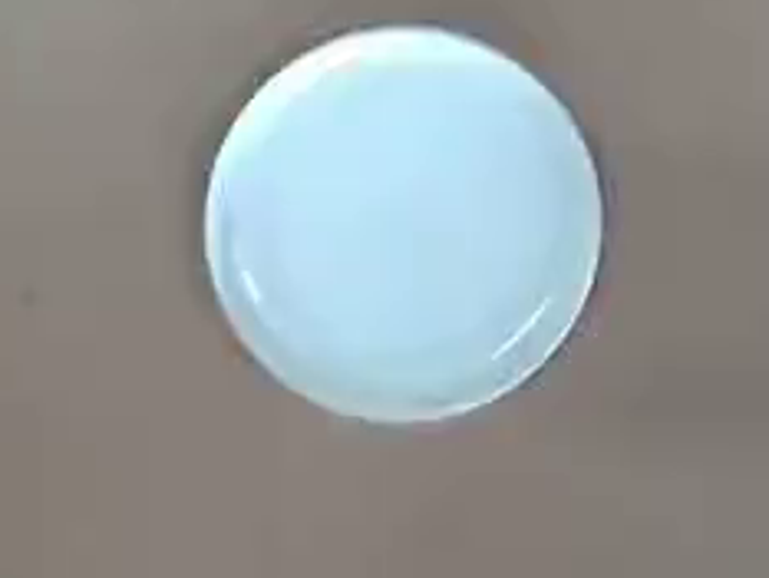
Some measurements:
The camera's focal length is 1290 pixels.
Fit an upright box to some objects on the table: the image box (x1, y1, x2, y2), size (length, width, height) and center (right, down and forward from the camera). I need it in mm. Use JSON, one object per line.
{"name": "white plate", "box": [205, 26, 604, 423], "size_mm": [182, 180, 16], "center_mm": [9, -28, 614]}

